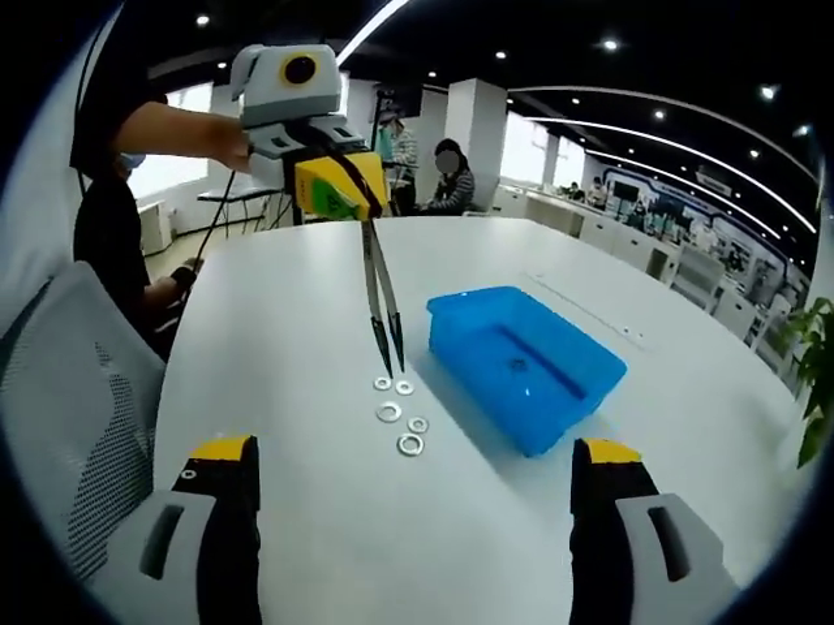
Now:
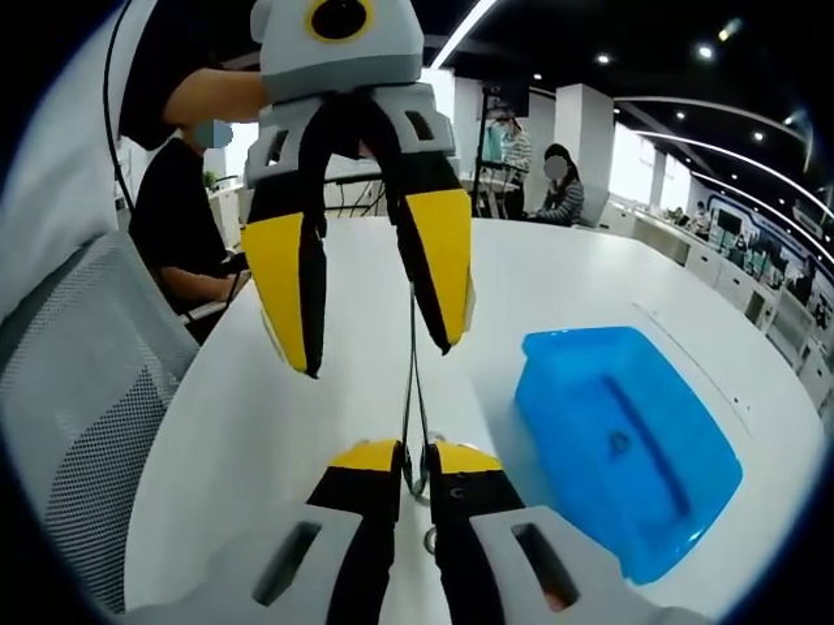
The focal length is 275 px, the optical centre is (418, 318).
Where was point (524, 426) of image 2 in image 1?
[442, 364]
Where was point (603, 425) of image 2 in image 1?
[501, 355]
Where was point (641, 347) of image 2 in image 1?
[520, 298]
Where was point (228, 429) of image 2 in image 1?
[220, 415]
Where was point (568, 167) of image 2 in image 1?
[459, 160]
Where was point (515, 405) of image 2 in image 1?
[431, 351]
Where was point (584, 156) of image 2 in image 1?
[475, 147]
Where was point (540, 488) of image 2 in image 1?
[465, 401]
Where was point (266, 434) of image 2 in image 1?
[254, 409]
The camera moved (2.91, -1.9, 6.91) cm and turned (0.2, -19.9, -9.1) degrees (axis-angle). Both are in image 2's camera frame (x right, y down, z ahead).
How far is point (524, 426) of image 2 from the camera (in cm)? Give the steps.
Same point in image 1: (442, 364)
Lens distortion: too large to triangulate
Depth by eye ≈ 16.9 cm
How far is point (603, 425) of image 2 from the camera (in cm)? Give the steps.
Same point in image 1: (501, 355)
Lens distortion: too large to triangulate
Depth by eye ≈ 16.0 cm
